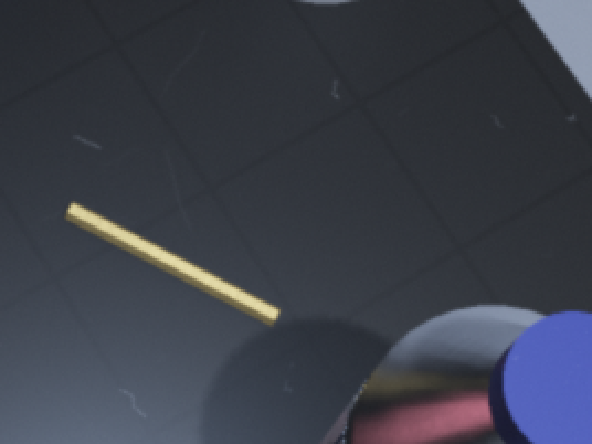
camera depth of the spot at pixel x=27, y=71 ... 58.7 centimeters
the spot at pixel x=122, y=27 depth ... 59.6 centimeters
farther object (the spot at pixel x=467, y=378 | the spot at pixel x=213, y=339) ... The spot at pixel x=213, y=339
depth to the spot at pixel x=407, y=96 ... 60.2 centimeters
